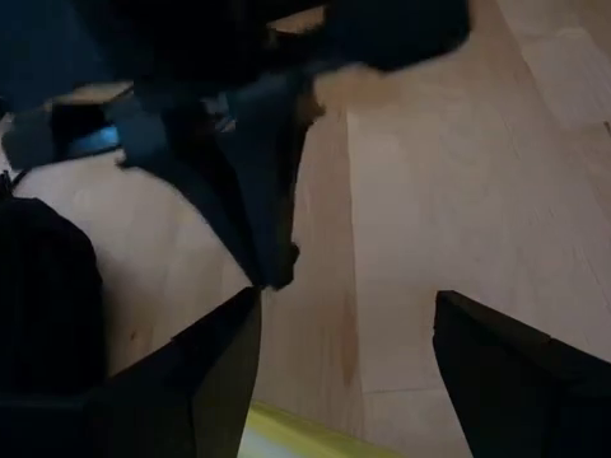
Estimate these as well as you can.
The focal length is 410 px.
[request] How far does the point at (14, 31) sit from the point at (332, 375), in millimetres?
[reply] approximately 184 millimetres
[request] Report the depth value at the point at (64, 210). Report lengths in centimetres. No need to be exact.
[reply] approximately 37 centimetres
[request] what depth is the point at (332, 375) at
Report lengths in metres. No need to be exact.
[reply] approximately 0.21 metres
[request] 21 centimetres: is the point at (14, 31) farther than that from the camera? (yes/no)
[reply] no
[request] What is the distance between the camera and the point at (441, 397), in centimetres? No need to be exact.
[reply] approximately 19 centimetres
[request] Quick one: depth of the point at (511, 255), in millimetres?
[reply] approximately 213 millimetres
